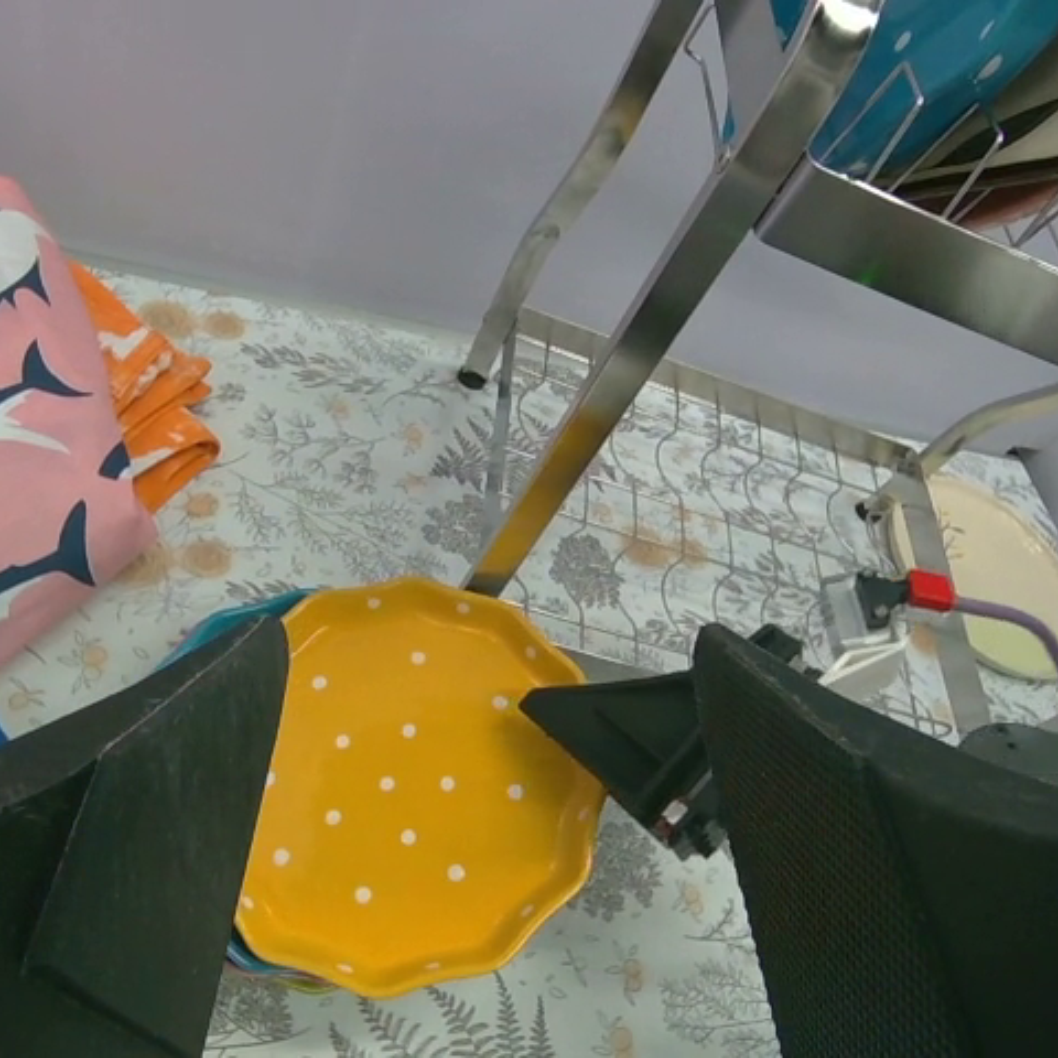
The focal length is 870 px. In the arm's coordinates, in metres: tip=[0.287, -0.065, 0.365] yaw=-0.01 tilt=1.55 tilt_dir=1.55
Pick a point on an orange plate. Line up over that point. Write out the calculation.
Orange plate: at (428, 825)
Spot straight below the gripper: (220, 1001)
Gap right in the picture ≈ 0.074 m
Gap up in the picture ≈ 0.068 m
Picture right, in the arm's axes = (cos(yaw), sin(yaw)) = (cos(-0.01), sin(-0.01)) = (1.000, -0.010)
Picture up, in the arm's axes = (-sin(yaw), cos(yaw)) = (0.010, 1.000)
Move = gap right × picture right + gap up × picture up = 0.074 × (1.000, -0.010) + 0.068 × (0.010, 1.000) = (0.075, 0.067) m
New position = tip + move = (0.287, -0.065) + (0.075, 0.067) = (0.362, 0.002) m
Length of the move = √(0.075² + 0.067²) = 0.101 m
Lined up to begin with (within 0.02 m)? 0.101 ≥ 0.02, so no
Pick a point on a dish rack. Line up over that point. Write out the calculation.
Dish rack: at (1030, 276)
Spot straight below the gripper: (220, 1001)
Gap right in the picture ≈ 0.181 m
Gap up in the picture ≈ 0.166 m
Picture right, in the arm's axes = (cos(yaw), sin(yaw)) = (cos(-0.01), sin(-0.01)) = (1.000, -0.010)
Picture up, in the arm's axes = (-sin(yaw), cos(yaw)) = (0.010, 1.000)
Move = gap right × picture right + gap up × picture up = 0.181 × (1.000, -0.010) + 0.166 × (0.010, 1.000) = (0.183, 0.164) m
New position = tip + move = (0.287, -0.065) + (0.183, 0.164) = (0.470, 0.099) m
Length of the move = √(0.183² + 0.164²) = 0.246 m
Lined up to begin with (within 0.02 m)? 0.246 ≥ 0.02, so no
